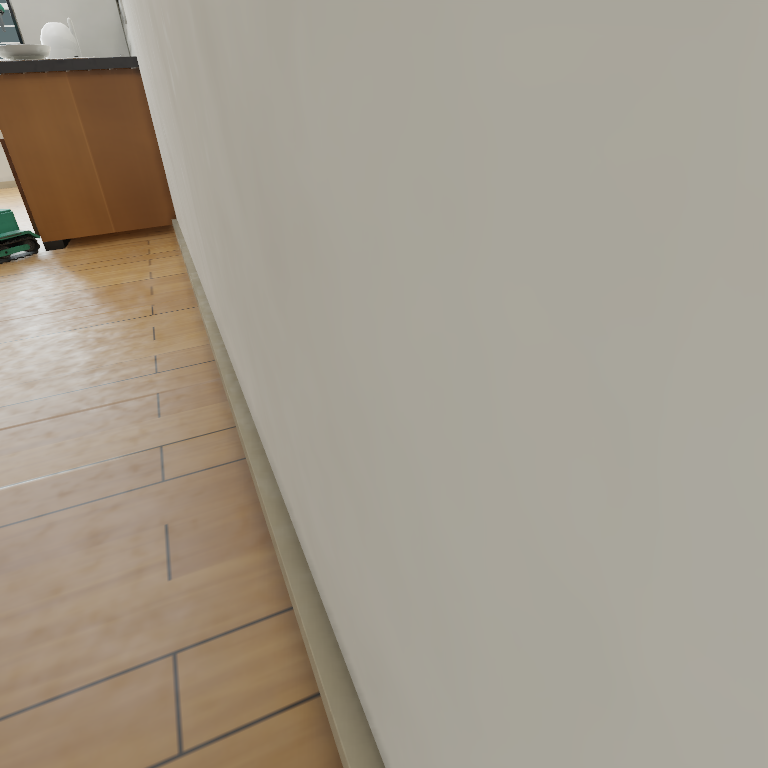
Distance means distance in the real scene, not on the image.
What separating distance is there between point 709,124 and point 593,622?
97 mm

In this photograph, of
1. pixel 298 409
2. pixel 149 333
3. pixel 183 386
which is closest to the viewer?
pixel 298 409

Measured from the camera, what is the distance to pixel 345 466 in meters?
0.314

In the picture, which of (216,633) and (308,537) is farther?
(216,633)

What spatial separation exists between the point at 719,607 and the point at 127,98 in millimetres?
3458

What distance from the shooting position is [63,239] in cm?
296.1

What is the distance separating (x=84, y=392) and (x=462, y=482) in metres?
1.430

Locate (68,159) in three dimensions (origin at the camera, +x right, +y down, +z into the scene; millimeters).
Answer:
(-1706, -1214, 2817)

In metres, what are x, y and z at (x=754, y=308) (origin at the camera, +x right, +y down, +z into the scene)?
(0.046, -0.009, 0.064)

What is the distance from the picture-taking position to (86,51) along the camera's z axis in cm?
369.3

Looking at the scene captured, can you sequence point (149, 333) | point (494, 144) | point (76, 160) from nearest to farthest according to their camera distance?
point (494, 144), point (149, 333), point (76, 160)

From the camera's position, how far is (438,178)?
12.9cm

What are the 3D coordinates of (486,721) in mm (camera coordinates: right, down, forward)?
(38, 124, 191)

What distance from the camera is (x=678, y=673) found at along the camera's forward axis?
92 mm

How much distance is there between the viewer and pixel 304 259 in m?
0.284

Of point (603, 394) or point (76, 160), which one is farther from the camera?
point (76, 160)

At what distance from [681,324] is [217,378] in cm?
137.6

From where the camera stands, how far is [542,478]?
0.386 feet

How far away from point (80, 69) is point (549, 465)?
339.8 cm

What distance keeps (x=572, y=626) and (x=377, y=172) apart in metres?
0.137

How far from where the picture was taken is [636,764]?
111 millimetres

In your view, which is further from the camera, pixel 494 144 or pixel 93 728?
pixel 93 728

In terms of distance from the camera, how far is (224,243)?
2.265 ft
